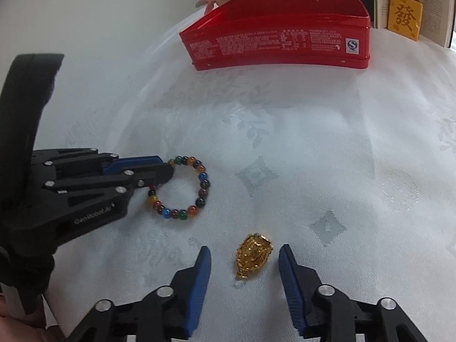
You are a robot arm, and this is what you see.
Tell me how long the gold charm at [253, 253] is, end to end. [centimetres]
2.9
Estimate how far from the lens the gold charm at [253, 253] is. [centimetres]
12.6
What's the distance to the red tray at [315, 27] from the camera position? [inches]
6.7
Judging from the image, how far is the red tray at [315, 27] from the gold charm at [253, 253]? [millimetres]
235
